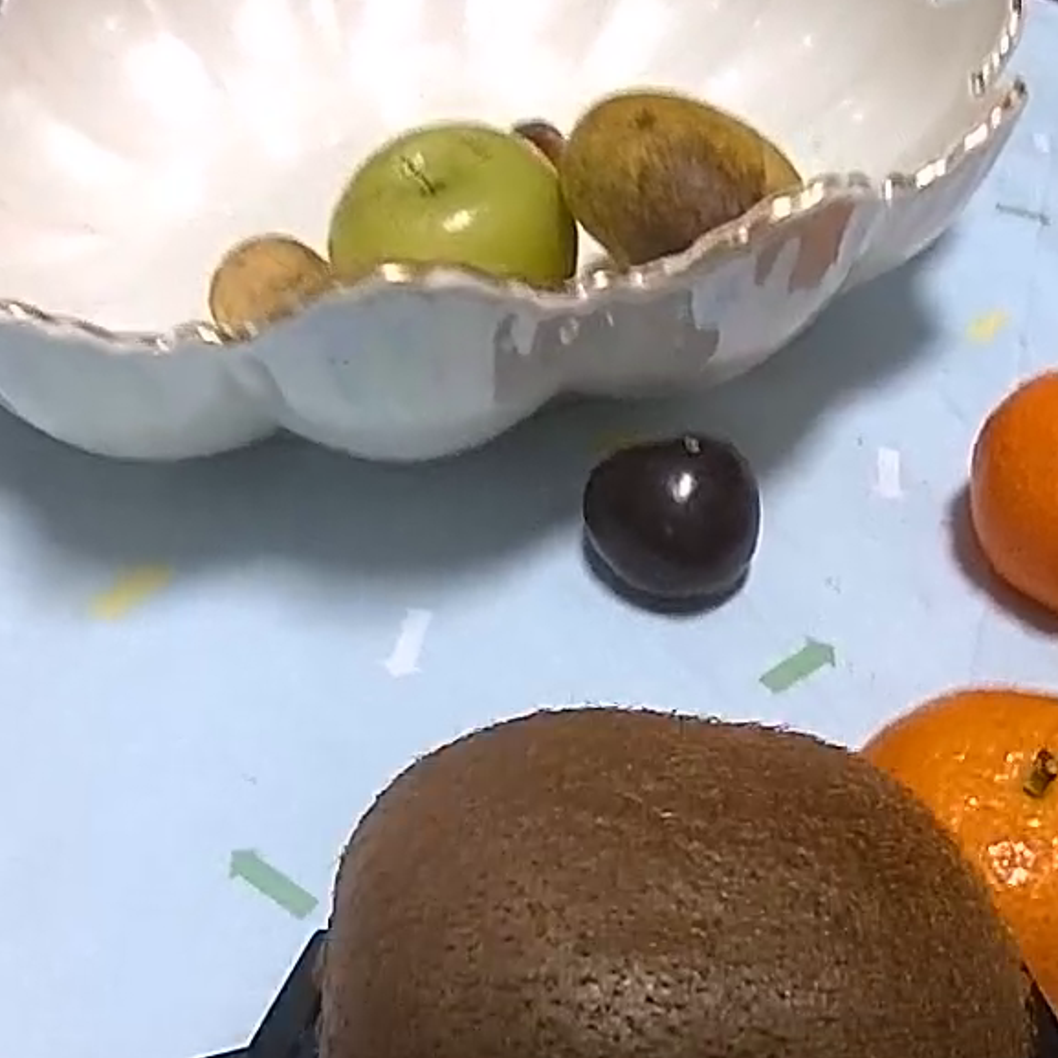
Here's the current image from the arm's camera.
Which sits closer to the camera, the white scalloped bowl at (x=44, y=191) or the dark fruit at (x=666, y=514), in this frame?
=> The dark fruit
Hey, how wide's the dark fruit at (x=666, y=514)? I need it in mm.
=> Around 29 millimeters
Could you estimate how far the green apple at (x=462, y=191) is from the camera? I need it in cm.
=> Around 18.8 centimeters
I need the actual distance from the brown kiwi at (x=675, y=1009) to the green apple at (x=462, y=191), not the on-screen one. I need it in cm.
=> Around 16.1 centimeters
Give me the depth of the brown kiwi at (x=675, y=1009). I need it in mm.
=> Around 74 millimeters
